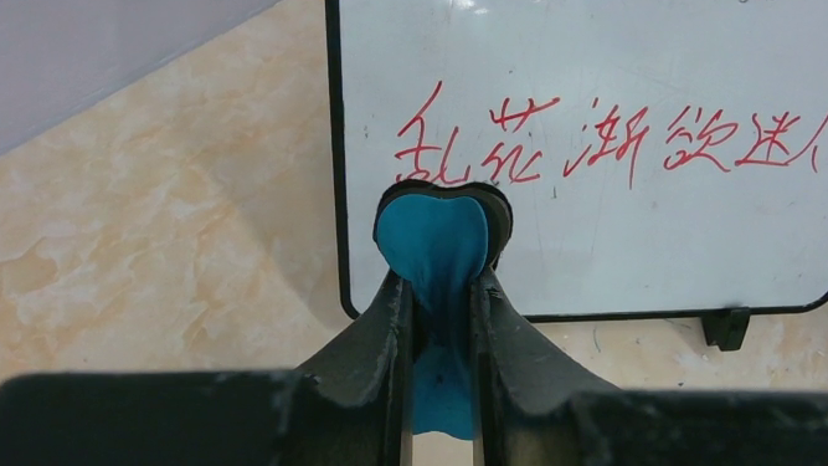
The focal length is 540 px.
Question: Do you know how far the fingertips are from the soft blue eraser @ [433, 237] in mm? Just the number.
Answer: 25

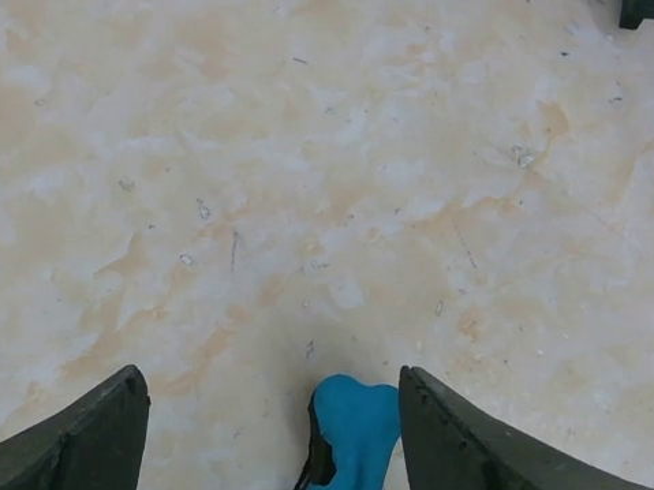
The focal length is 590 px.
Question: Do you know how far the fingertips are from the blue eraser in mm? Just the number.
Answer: 93

